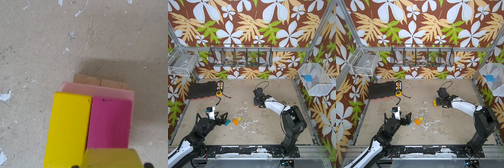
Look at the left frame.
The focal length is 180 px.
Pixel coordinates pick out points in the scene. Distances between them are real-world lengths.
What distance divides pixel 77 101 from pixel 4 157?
0.338 ft

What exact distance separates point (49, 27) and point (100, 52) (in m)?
0.059

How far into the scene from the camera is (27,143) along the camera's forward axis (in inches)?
7.33

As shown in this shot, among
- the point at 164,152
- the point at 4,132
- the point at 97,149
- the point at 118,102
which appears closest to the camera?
the point at 97,149

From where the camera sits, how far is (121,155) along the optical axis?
0.318ft

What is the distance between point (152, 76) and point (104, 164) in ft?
0.350

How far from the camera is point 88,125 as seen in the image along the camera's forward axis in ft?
0.444

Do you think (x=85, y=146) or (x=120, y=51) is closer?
(x=85, y=146)

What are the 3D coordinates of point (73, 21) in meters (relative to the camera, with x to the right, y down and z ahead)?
(-0.010, -0.060, 0.185)

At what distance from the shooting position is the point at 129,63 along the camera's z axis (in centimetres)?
17.2

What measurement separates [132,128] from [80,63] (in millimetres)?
77

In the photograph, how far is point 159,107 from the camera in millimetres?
164

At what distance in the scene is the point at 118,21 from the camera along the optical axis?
17.6 cm

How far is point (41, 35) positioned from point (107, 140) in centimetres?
11.9

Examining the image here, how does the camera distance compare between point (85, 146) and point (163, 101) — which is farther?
point (163, 101)

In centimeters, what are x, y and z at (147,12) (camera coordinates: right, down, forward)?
(6.4, -6.7, 17.1)

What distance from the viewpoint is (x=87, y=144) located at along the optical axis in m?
0.134

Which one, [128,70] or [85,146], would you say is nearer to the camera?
[85,146]

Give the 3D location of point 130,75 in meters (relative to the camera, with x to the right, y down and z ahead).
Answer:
(0.046, -0.008, 0.171)

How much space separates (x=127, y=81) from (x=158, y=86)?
2.9cm

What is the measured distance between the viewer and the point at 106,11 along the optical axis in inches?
7.04

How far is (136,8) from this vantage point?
0.173 meters

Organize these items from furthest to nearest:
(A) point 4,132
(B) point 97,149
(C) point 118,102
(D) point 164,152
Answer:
(A) point 4,132, (D) point 164,152, (C) point 118,102, (B) point 97,149
